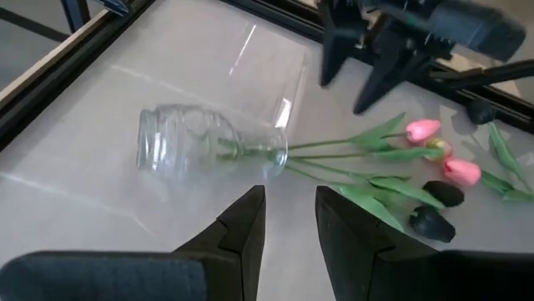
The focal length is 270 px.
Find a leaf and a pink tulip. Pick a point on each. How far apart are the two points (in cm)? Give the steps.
Leaf: at (390, 183), depth ~ 33.2 cm
Pink tulip: at (462, 170), depth ~ 36.5 cm
Gap across the image ~ 11.5 cm
Depth gap = 36.5 - 33.2 = 3.3 cm
Straight-line distance = sqrt(gap across the image**2 + depth gap**2) = sqrt(11.5**2 + 3.3**2) = 12.0 cm
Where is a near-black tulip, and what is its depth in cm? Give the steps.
Position in the image: (430, 226)
Edges: (414, 209), (447, 242)
Size in pixels = sqrt((447 - 414)**2 + (242 - 209)**2) = 47 px
True size ~ 5.0 cm
Distance from the camera = focal length * true size / size in pixels = 270 * 5.0 / 47 = 28.7 cm
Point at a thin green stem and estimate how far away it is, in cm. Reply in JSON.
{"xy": [329, 142], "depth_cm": 35.0}
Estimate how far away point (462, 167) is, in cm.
36.6
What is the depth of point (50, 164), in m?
0.242
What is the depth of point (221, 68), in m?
0.365
